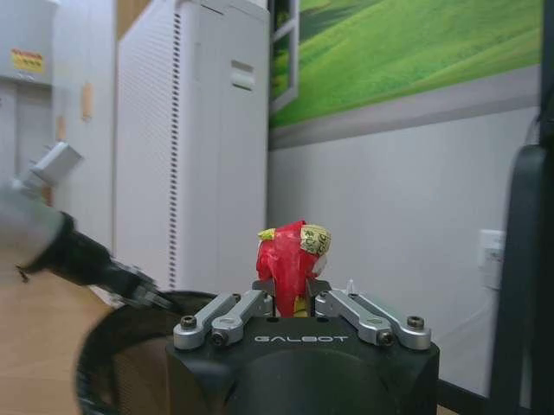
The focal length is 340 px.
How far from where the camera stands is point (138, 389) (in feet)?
1.41

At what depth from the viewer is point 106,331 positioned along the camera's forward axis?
1.305 feet

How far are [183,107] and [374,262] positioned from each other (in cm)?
67.4

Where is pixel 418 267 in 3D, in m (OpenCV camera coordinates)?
(0.377, 0.148, 0.879)

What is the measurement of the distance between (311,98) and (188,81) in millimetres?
473

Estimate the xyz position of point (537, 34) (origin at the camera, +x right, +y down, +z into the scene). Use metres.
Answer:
(0.535, -0.358, 0.684)

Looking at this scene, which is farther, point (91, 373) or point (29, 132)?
point (29, 132)

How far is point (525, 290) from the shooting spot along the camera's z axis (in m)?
0.47

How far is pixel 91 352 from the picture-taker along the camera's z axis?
36.9 cm

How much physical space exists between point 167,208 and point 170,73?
34.8 cm

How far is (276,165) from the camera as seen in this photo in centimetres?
131.5

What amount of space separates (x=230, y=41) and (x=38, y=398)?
1.03 metres

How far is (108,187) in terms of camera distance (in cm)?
130.2

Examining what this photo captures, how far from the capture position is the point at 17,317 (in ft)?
4.39

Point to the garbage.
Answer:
(293, 258)

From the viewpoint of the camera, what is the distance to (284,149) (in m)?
1.28

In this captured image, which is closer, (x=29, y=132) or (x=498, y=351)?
(x=498, y=351)
